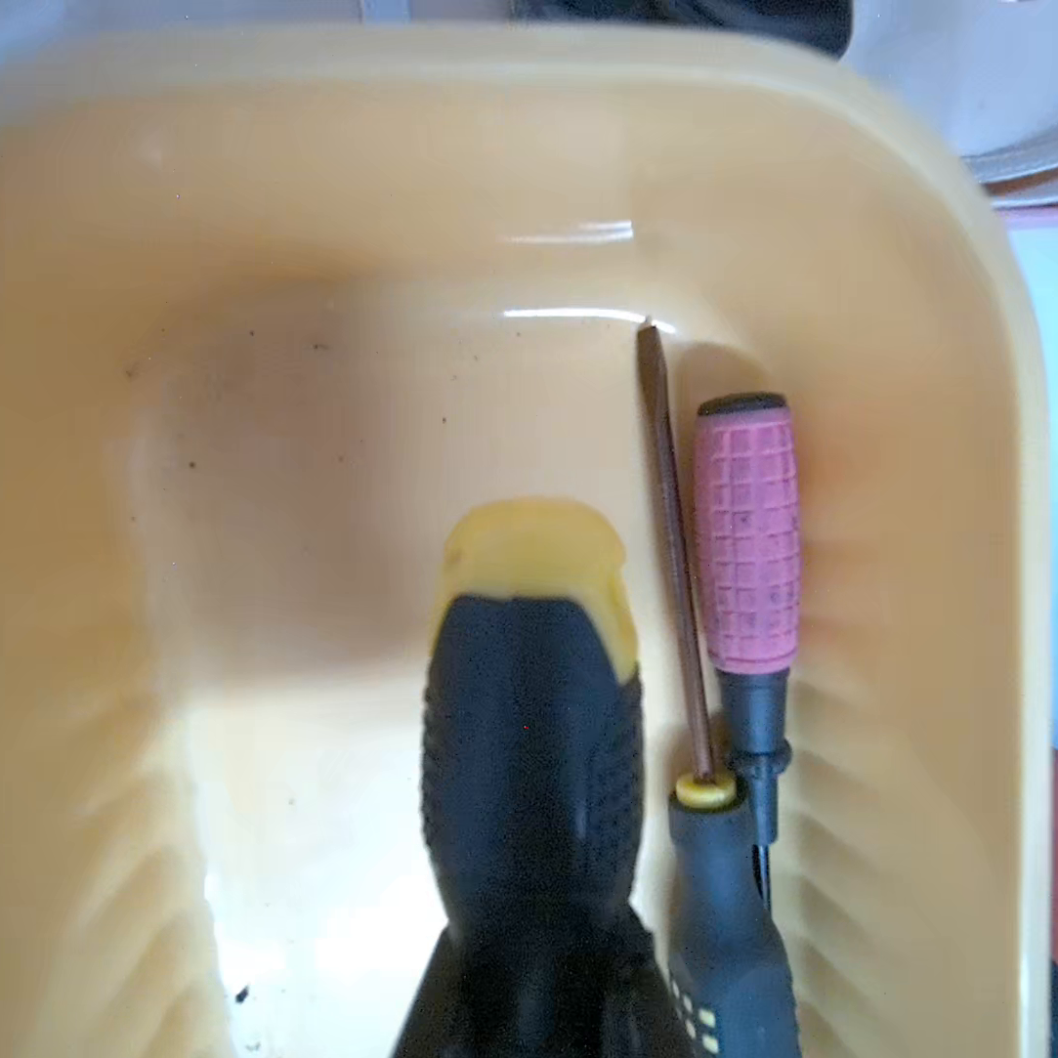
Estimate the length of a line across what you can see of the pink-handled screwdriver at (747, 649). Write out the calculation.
Actual size ≈ 1.8 cm
Edges: (709, 651), (796, 648)
Apparent size = √((796 - 709)² + (651 - 648)²) = 87 px
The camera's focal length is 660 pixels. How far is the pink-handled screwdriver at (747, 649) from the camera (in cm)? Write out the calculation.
Depth = focal length · actual size / apparent size = 660 · 1.8 / 87 = 13.7 cm
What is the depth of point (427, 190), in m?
0.102
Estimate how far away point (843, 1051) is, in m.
0.148
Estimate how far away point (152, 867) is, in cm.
14.0
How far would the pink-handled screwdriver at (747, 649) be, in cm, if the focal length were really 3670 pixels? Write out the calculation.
Depth = focal length · actual size / apparent size = 3670 · 1.8 / 87 = 75.9 cm
